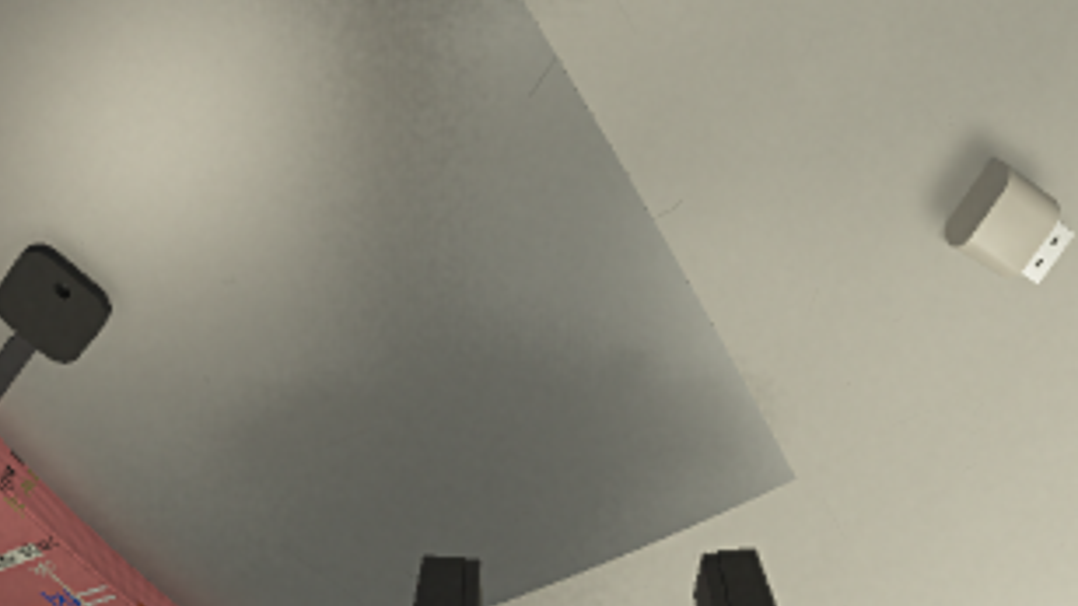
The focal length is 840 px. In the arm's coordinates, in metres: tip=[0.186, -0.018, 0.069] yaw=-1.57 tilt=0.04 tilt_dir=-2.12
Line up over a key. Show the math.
Key: pixel (43, 317)
Going straight down, the gripper lands at: (556, 309)
Gap right in the image ~ -0.110 m
Gap up in the image ~ 0.001 m
Image right, in the arm's axes = (cos(yaw), sin(yaw)) = (cos(-1.57), sin(-1.57)) = (0.001, -1.000)
Image up, in the arm's axes = (-sin(yaw), cos(yaw)) = (1.000, 0.001)
Move = gap right * image right + gap up * image up = -0.110 * (0.001, -1.000) + 0.001 * (1.000, 0.001) = (0.001, 0.110) m
Target = tip + move = (0.186, -0.018) + (0.001, 0.110) = (0.187, 0.092) m
Length of the move = sqrt(0.001**2 + 0.110**2) = 0.110 m
Lined up before the move (within 0.02 m)? 0.110 >= 0.02, so no
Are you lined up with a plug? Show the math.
Plug: pixel (1009, 225)
Going straight down, the gripper lands at: (556, 309)
Gap right in the image ~ 0.092 m
Gap up in the image ~ 0.023 m
Image right, in the arm's axes = (cos(yaw), sin(yaw)) = (cos(-1.57), sin(-1.57)) = (0.001, -1.000)
Image up, in the arm's axes = (-sin(yaw), cos(yaw)) = (1.000, 0.001)
Move = gap right * image right + gap up * image up = 0.092 * (0.001, -1.000) + 0.023 * (1.000, 0.001) = (0.023, -0.092) m
Target = tip + move = (0.186, -0.018) + (0.023, -0.092) = (0.209, -0.110) m
Length of the move = sqrt(0.023**2 + (-0.092)**2) = 0.095 m
Lined up (within 0.02 m)? 0.095 >= 0.02, so no
